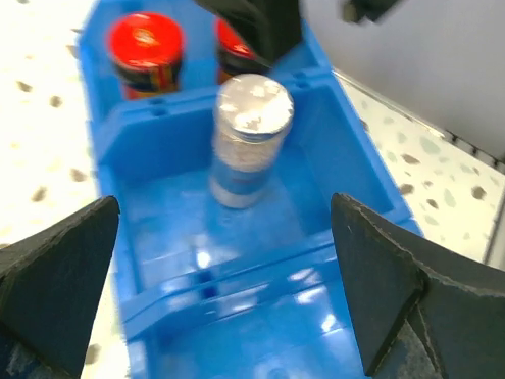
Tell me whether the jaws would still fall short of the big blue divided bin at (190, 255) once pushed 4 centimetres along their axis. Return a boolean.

True

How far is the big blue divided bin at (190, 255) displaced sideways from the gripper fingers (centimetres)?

Should be 5 centimetres left.

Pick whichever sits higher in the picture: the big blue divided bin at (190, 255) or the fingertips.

In the picture, the fingertips appear higher than the big blue divided bin at (190, 255).

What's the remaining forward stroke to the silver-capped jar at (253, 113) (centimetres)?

Estimated 13 centimetres.

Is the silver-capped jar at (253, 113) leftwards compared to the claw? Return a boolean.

False

